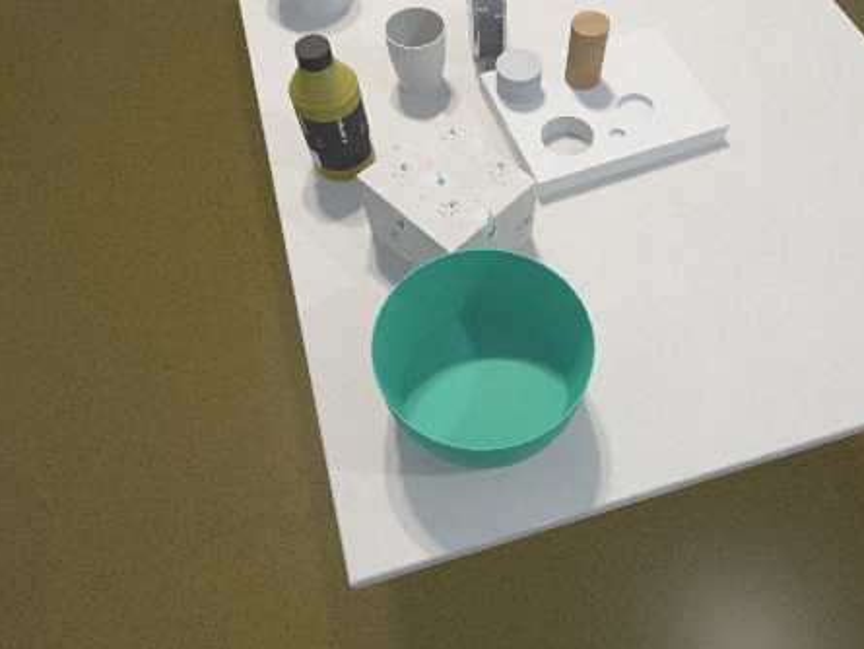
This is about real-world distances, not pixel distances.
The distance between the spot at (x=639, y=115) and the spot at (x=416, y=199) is 27.3 centimeters.
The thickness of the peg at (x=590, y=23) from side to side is 3.7 centimeters.
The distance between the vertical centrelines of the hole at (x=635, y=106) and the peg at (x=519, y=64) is 12.2 centimeters.
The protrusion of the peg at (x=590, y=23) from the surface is 6.3 centimeters.
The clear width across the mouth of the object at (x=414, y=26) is 6.0 centimeters.
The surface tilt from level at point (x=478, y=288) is 82°.
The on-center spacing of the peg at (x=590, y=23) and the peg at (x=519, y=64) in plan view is 6.9 centimeters.
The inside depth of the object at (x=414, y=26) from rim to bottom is 6.1 centimeters.
